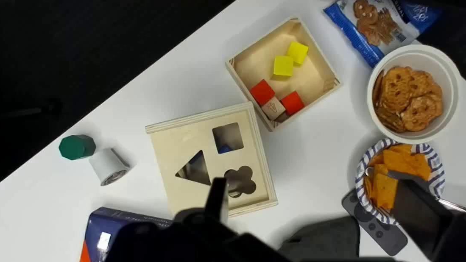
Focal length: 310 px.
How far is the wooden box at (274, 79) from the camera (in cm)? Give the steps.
Physical size: about 13.5 cm
Edges: (248, 98), (319, 49)
Size in the image = sqrt((319 - 248)^2 + (98 - 49)^2) = 86 px
Distance from the camera = focal length * physical size / size in the image = 310 * 13.5 / 86 = 48.7 cm
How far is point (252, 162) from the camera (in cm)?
39.6
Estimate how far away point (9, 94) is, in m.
1.277
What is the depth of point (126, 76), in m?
1.280
